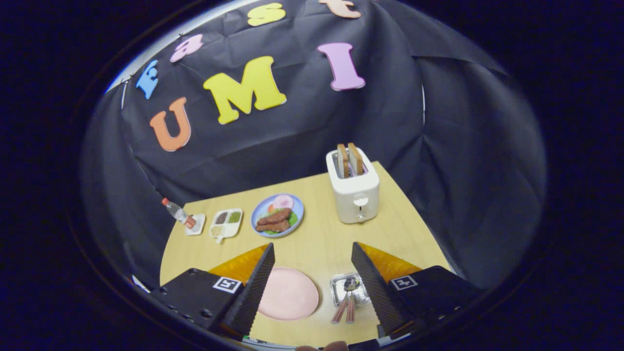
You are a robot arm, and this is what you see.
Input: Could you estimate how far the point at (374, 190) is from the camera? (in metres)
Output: 0.362
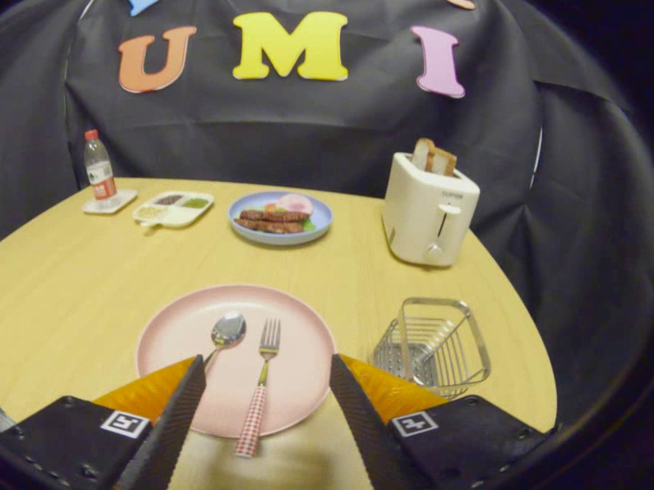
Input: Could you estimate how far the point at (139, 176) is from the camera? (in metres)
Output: 0.727
